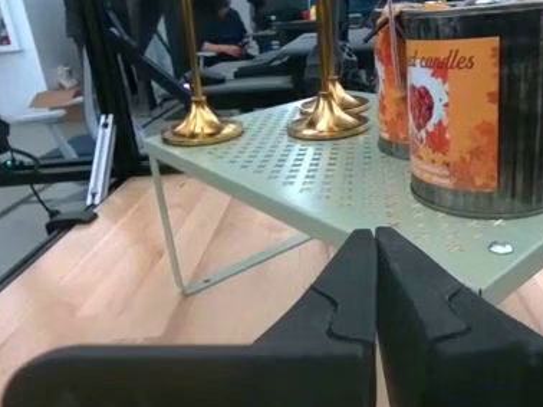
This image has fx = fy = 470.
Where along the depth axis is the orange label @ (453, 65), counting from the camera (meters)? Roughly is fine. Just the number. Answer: 0.17
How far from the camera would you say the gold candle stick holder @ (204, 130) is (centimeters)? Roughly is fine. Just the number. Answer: 37
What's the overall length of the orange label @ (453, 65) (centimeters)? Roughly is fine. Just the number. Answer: 6
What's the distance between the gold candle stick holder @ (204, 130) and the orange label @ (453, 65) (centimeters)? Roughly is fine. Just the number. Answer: 24
